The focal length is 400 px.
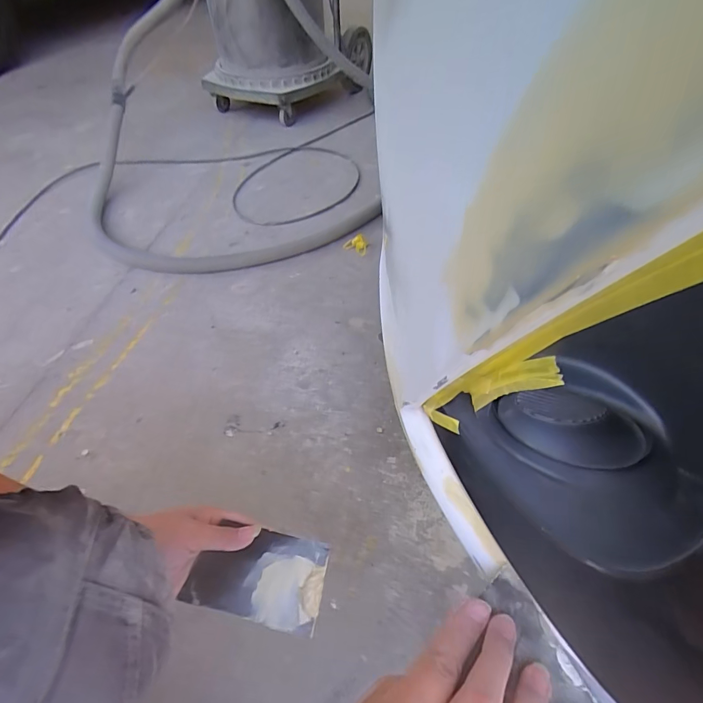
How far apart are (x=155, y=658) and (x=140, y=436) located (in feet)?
1.593

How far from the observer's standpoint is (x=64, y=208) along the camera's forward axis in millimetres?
1037

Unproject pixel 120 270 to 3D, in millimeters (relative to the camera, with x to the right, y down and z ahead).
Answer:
(-500, -176, 873)

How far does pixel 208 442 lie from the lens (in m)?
0.627

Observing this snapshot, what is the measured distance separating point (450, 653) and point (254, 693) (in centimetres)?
31.0

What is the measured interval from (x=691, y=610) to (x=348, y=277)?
0.686 m

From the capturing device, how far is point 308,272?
33.26 inches

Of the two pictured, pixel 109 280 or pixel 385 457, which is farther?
pixel 109 280

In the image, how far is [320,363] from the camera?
70.3cm

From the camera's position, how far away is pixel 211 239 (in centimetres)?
93.6

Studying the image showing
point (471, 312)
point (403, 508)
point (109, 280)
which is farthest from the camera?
point (109, 280)

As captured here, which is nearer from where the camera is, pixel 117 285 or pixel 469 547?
pixel 469 547

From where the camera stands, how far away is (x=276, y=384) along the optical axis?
68.1 centimetres

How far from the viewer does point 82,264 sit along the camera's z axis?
3.014ft

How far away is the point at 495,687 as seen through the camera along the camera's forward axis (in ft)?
0.748

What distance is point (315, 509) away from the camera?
0.554 meters

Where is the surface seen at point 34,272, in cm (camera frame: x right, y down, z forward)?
(-71.7, -18.0, 91.3)

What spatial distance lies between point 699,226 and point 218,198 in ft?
3.585

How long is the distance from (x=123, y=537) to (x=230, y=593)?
0.175 metres

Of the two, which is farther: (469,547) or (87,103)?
(87,103)

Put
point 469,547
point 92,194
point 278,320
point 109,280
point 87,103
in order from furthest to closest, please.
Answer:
point 87,103, point 92,194, point 109,280, point 278,320, point 469,547

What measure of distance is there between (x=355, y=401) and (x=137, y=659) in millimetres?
475

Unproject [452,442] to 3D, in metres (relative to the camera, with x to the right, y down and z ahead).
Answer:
(0.079, 0.071, 0.316)
